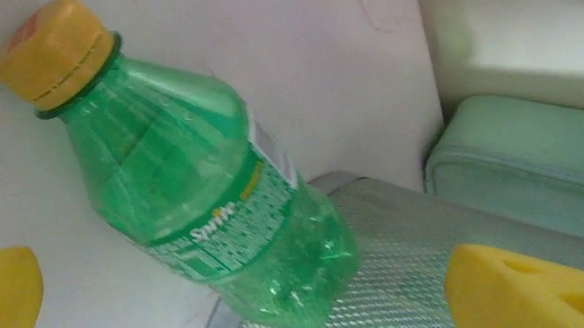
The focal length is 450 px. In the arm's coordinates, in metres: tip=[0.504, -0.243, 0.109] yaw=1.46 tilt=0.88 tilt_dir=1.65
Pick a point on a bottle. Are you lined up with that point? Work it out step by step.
Bottle: pixel (199, 193)
Spot straight below the gripper: (100, 192)
Gap right in the image ≈ 0.017 m
Gap up in the image ≈ -0.001 m
Image right, in the arm's axes = (cos(yaw), sin(yaw)) = (cos(1.46), sin(1.46)) = (0.111, 0.994)
Image up, in the arm's axes = (-sin(yaw), cos(yaw)) = (-0.994, 0.111)
Move = gap right * image right + gap up * image up = 0.017 * (0.111, 0.994) + (-0.001) * (-0.994, 0.111) = (0.003, 0.017) m
New position = tip + move = (0.504, -0.243) + (0.003, 0.017) = (0.507, -0.226) m
Length of the move = sqrt(0.003^2 + 0.017^2) = 0.017 m
Lined up (within 0.02 m)? 0.017 < 0.02, so yes
